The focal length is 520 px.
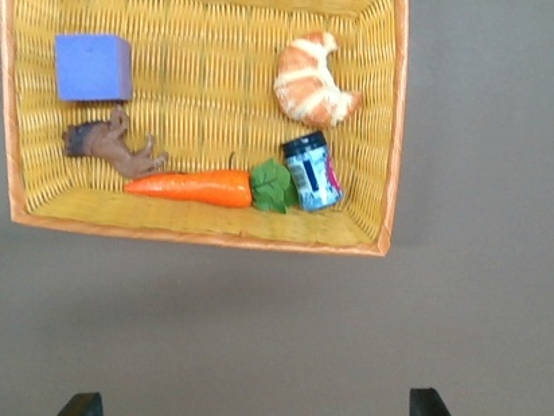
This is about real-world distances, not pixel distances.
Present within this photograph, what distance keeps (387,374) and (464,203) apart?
0.223 m

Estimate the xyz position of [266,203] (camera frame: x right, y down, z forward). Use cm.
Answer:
(-1.1, -0.4, 56.6)

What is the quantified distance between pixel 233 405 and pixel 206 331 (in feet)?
0.322

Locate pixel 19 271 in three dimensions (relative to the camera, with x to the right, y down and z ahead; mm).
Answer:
(-296, 73, 605)

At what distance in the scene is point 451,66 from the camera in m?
0.566

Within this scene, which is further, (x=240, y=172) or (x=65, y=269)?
(x=65, y=269)

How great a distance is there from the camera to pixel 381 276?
0.603 metres

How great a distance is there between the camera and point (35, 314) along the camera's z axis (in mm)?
612

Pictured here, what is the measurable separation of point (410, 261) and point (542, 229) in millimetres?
158

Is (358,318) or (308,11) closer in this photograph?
(308,11)

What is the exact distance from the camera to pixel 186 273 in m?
0.604

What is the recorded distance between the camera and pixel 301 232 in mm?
561

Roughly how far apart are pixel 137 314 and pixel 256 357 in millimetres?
147

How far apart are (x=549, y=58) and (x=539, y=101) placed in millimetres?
48

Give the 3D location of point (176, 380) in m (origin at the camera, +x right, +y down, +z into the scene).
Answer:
(-0.119, 0.205, 0.622)

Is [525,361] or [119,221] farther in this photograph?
[525,361]

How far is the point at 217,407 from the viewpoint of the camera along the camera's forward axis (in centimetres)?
62.6

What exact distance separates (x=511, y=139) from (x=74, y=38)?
0.474 m

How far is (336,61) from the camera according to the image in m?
0.562

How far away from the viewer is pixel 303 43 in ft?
1.744

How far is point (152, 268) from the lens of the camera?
60.3 centimetres
